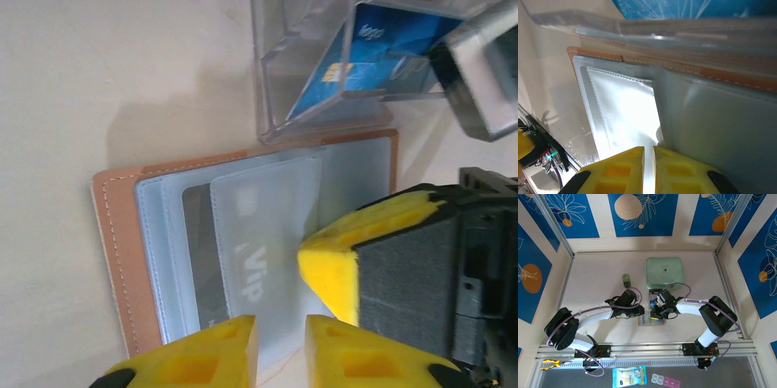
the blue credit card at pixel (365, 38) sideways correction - Right: 3.2 cm.
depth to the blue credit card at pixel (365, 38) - 12.7 cm.
